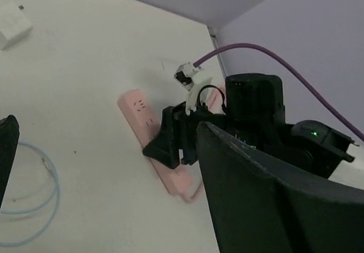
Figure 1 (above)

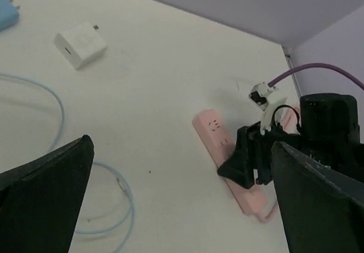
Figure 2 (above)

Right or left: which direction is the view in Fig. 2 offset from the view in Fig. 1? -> left
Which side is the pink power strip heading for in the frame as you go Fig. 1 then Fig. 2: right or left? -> right
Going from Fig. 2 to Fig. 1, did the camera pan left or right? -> right
